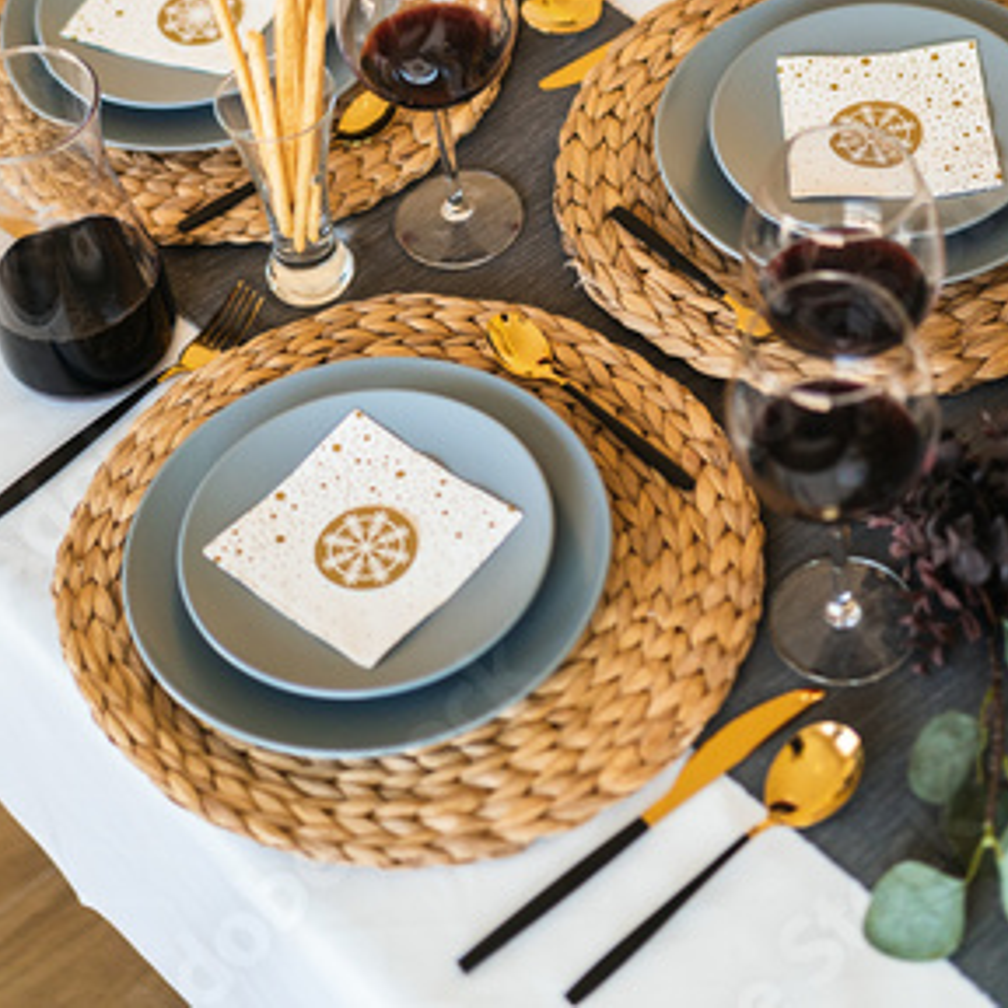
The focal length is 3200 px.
**Question:** Confirm or deny: the gray ceramic plate at (397, 708) is wider than 0.54 metres.
a. Yes
b. No
**Answer:** b.

**Question:** I'm wondering whether the stacked plate set at (432, 656) is less wide than 0.2 metres.
a. Yes
b. No
**Answer:** b.

**Question:** Could you tell me the width of the wine glass at (834, 474)?
a. 0.09 metres
b. 0.14 metres
**Answer:** a.

**Question:** What's the actual width across the woven rattan placemat at (537, 736)?
a. 0.73 metres
b. 1.48 metres
c. 0.36 metres
**Answer:** c.

**Question:** camera to the wine glass at (834, 474) distance pls
a. 0.50 metres
b. 1.59 metres
c. 2.84 metres
d. 0.89 metres
**Answer:** b.

**Question:** Work out how far the stacked plate set at (432, 656) is from the wine glass at (834, 474).
a. 0.24 metres
b. 0.62 metres
c. 0.15 metres
d. 0.38 metres
**Answer:** a.

